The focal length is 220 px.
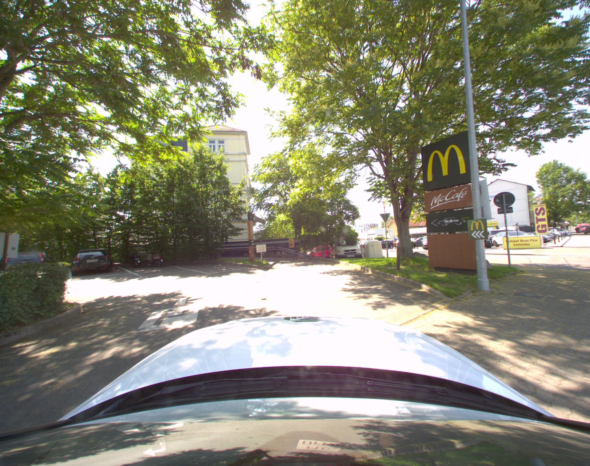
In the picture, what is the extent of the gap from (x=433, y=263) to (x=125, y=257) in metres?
20.0

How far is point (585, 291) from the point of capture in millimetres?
5110

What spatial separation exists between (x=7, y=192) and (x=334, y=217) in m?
15.0

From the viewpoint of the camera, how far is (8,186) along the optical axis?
13.7 ft

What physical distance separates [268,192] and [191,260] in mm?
8359

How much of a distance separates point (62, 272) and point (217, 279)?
524cm

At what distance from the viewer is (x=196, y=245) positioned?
54.9 feet

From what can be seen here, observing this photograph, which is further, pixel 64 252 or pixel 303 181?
pixel 64 252

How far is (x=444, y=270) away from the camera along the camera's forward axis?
7366 millimetres

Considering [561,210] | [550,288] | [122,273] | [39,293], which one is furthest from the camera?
[561,210]

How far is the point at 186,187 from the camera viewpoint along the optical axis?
15.5 metres

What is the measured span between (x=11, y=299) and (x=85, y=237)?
1657 centimetres

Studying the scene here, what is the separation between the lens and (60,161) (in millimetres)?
3592

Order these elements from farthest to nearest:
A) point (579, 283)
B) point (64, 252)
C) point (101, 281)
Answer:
point (64, 252) → point (101, 281) → point (579, 283)

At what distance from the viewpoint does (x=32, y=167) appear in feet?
10.6

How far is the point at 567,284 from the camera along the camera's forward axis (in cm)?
585

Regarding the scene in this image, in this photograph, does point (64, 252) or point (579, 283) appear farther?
point (64, 252)

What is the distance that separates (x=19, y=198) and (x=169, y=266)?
1126 centimetres

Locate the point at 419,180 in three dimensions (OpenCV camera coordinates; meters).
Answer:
(4.62, -1.95, 8.46)

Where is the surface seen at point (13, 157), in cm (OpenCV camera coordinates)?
(-426, -109, 329)

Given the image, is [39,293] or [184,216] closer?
[39,293]

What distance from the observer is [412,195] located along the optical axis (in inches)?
366

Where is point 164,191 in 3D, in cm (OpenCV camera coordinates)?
(-1023, -305, 1677)
